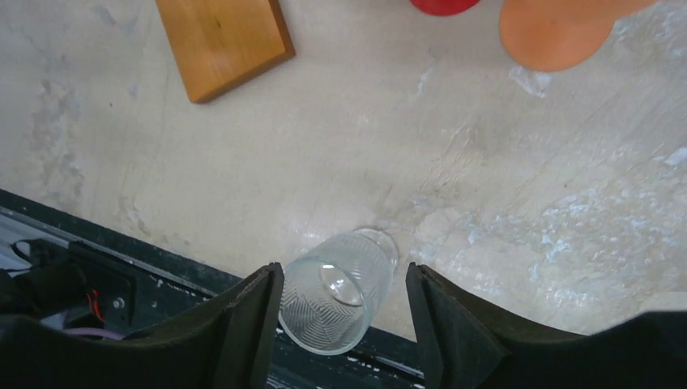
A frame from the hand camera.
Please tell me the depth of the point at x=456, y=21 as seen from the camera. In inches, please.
10.9 in
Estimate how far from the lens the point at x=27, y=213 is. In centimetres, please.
51.2 cm
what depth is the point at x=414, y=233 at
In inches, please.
12.4 in
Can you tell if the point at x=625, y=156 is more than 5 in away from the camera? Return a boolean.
true
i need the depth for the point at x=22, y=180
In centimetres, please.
50.4 cm
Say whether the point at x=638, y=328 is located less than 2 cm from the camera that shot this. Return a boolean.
false
